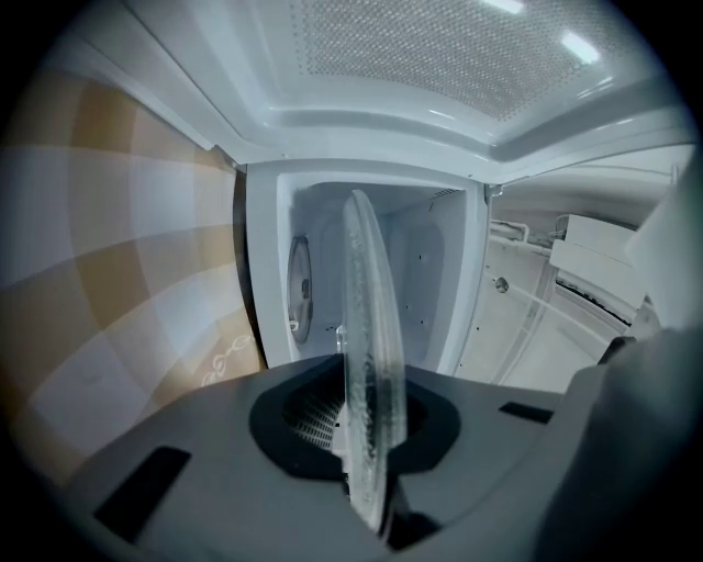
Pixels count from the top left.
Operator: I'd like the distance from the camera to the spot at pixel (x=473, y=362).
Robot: 2.755m
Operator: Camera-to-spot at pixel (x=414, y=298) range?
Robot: 0.297m
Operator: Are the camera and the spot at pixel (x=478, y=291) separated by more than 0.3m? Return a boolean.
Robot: false
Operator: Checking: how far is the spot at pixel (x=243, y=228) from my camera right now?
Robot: 0.132m
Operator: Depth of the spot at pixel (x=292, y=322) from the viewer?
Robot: 0.172m
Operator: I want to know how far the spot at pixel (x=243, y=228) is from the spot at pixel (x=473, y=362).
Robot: 4.115m
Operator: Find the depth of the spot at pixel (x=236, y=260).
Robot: 0.126m
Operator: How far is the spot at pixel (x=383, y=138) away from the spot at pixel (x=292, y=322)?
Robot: 0.183m
